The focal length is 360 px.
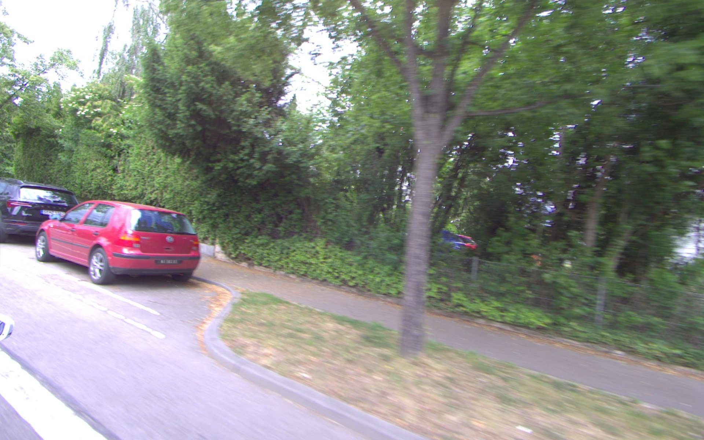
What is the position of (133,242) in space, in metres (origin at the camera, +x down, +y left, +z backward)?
(0.20, 3.74, -6.13)

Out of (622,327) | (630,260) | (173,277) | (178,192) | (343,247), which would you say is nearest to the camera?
(622,327)

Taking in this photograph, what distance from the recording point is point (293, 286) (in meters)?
8.18

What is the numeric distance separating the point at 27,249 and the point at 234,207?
4951 millimetres

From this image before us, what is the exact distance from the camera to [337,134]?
18.6 feet

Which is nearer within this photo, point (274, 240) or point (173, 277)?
point (173, 277)

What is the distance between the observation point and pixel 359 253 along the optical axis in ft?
27.6

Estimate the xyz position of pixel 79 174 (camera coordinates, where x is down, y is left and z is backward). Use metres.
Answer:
(-2.18, 11.14, -14.71)

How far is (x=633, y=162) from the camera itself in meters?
6.12

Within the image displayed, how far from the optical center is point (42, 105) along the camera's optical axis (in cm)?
1559

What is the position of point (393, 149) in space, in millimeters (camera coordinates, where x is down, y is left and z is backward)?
(-1401, -725, -6568)

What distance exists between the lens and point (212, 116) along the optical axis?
7.76m

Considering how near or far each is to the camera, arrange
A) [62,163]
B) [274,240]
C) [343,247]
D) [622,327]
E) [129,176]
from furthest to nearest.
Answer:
[62,163]
[129,176]
[274,240]
[343,247]
[622,327]

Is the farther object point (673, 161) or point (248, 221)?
point (248, 221)

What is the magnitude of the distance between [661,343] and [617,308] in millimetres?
708

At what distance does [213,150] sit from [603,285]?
9.08 meters

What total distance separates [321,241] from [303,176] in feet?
5.17

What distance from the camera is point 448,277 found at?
840 centimetres

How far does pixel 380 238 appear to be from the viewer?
329 inches

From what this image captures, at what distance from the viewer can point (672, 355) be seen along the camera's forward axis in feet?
17.5

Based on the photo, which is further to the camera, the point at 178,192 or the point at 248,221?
the point at 178,192

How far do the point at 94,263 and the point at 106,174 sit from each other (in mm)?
9074

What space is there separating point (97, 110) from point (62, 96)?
3.80m
